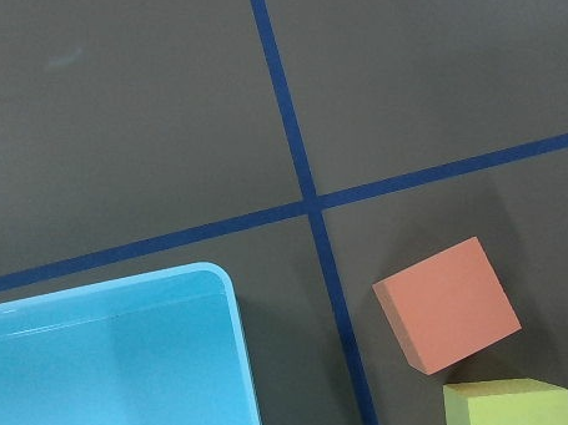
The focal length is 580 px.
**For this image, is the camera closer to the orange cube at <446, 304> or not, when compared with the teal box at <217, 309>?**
Yes.

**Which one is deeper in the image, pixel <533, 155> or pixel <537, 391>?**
pixel <533, 155>

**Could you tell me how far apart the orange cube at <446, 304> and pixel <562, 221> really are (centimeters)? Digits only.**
12.9

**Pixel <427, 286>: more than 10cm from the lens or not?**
Yes.

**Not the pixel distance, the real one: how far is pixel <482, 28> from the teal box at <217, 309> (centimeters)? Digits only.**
27.7

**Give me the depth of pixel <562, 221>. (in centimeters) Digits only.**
39.5

